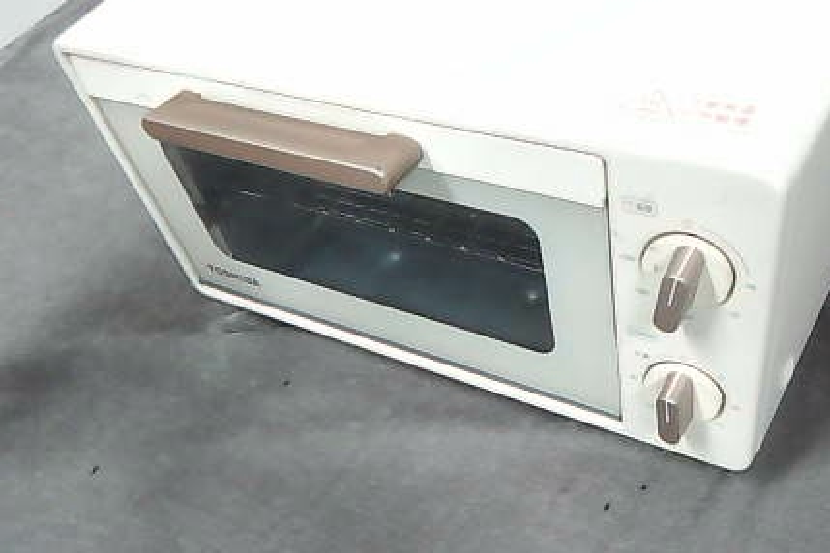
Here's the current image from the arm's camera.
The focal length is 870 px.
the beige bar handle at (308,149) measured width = 24 millimetres
